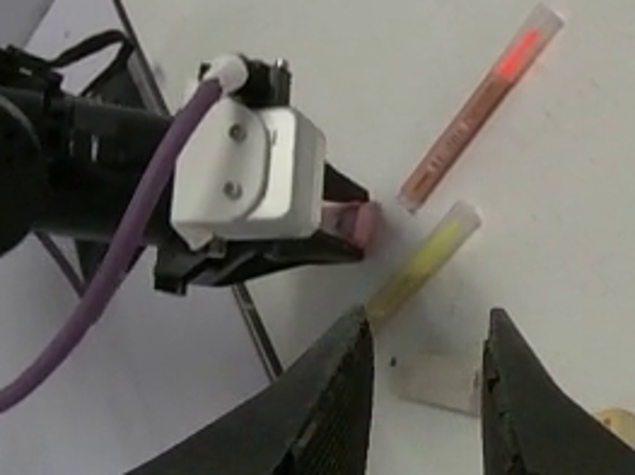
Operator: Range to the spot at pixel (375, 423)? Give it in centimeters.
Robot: roughly 45.1 centimeters
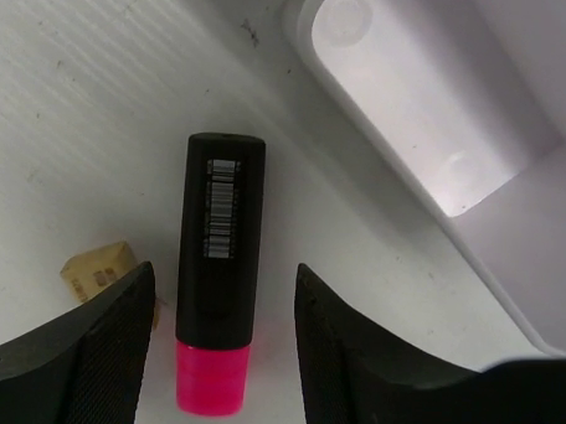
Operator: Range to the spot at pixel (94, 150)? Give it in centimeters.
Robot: roughly 15.4 centimeters
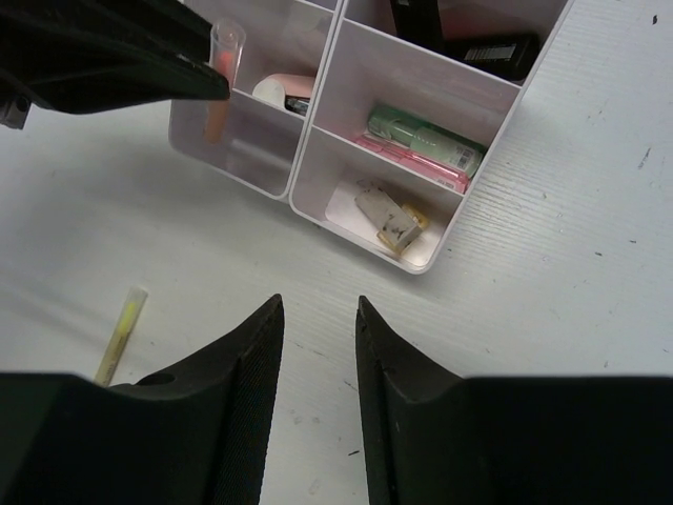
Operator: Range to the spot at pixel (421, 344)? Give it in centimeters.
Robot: roughly 30.3 centimeters
